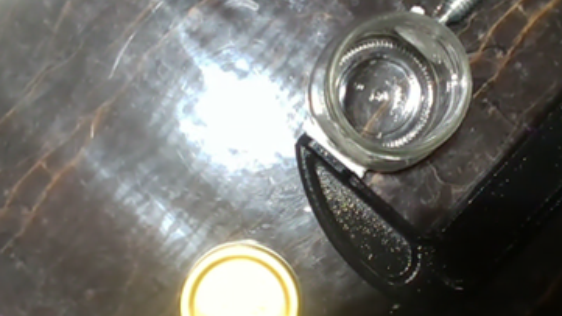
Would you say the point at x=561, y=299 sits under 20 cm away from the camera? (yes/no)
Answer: no
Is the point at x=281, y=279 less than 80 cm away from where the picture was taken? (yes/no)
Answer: yes
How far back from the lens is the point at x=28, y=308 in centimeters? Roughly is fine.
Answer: 43
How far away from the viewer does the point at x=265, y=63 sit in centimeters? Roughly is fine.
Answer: 42
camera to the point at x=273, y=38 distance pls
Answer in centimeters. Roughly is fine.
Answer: 42
